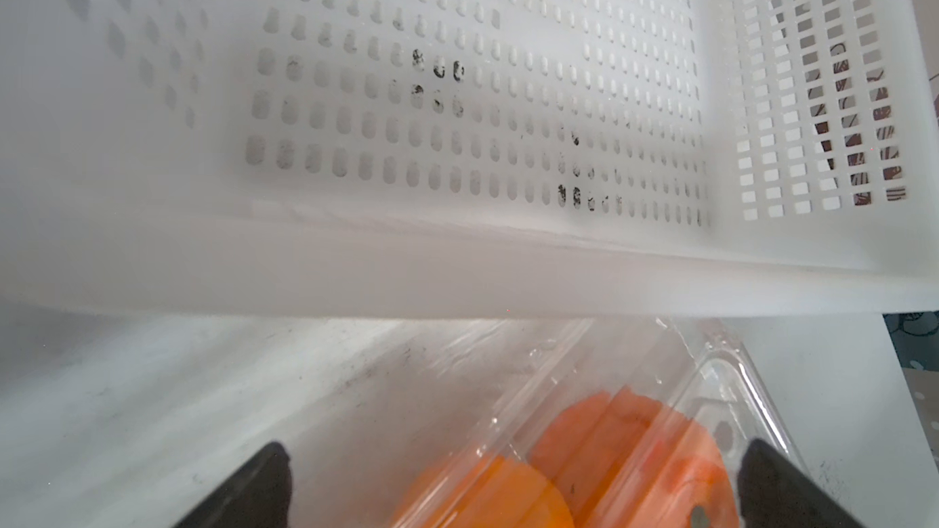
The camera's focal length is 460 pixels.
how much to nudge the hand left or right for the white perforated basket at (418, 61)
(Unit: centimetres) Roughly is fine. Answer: 4 cm to the left
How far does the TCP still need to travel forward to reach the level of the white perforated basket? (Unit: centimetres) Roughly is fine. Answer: ~15 cm
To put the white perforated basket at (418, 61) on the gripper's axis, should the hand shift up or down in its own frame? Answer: up
